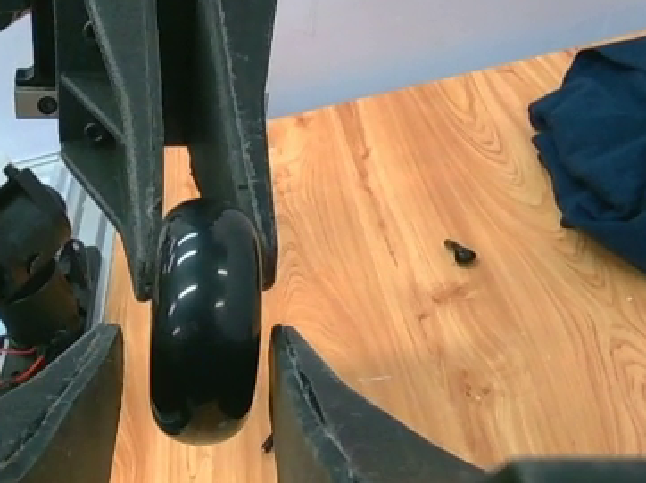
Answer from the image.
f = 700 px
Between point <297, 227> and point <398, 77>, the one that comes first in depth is point <297, 227>.
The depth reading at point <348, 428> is 91 mm.
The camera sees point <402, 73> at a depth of 807 mm.
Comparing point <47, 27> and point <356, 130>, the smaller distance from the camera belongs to point <47, 27>.
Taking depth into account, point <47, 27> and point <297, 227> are 448 mm apart.
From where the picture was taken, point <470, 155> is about 671 mm away.
